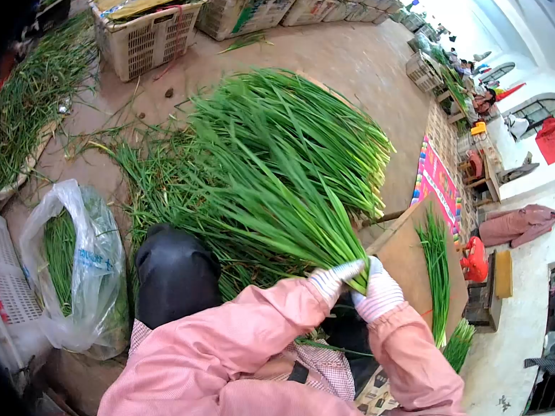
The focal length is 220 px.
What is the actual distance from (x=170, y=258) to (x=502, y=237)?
2.734 metres

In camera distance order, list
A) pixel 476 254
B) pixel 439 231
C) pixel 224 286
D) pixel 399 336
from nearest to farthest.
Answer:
1. pixel 399 336
2. pixel 224 286
3. pixel 439 231
4. pixel 476 254

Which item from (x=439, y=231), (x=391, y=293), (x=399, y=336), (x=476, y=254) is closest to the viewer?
(x=399, y=336)

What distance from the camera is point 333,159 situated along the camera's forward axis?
506 millimetres

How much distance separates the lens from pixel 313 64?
1.239m

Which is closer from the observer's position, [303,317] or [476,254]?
[303,317]

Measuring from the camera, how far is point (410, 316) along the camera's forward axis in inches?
10.70

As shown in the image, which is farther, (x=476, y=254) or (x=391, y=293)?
(x=476, y=254)

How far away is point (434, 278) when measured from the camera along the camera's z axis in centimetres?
57.7

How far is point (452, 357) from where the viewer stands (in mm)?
975

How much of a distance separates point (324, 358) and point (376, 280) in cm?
25.1

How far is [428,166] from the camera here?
5.019 feet

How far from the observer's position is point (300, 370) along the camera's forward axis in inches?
12.64

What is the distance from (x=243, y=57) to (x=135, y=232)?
3.362 feet

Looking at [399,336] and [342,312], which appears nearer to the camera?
[399,336]

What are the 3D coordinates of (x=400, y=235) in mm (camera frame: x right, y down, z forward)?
(352, 78, 562)

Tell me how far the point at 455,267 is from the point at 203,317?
0.943 meters

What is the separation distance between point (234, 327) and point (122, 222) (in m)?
0.635

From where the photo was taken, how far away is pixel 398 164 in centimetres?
133.7

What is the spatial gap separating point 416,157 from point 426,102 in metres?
1.422

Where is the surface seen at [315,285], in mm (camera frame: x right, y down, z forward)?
(56, 118, 315)

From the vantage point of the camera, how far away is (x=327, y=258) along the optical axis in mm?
341

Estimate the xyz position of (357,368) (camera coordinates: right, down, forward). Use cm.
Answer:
(17.4, 37.6, 38.6)
